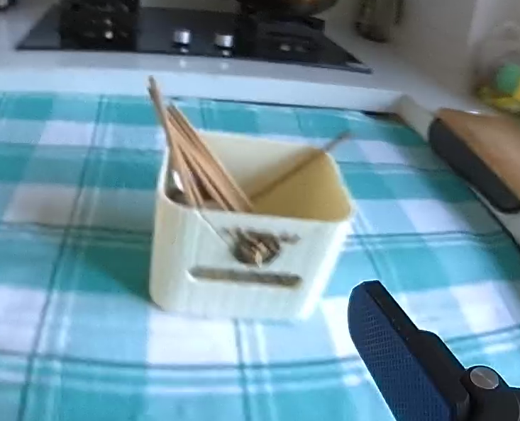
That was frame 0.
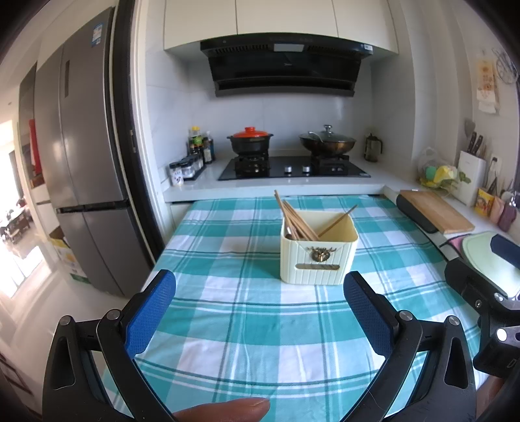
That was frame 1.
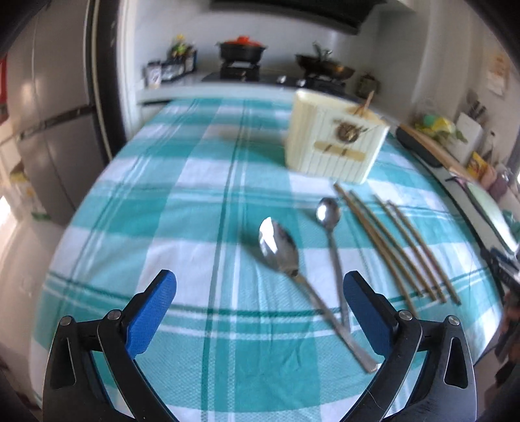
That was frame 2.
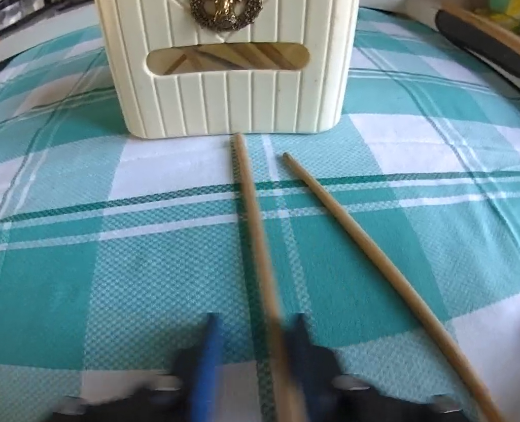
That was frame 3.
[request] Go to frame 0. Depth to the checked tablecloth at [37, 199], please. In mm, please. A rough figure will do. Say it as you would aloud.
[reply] Four hundred seventy-two millimetres
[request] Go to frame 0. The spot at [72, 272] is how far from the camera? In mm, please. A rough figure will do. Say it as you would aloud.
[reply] Four hundred two millimetres
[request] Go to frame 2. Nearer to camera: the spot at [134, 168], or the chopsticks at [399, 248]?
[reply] The chopsticks at [399, 248]
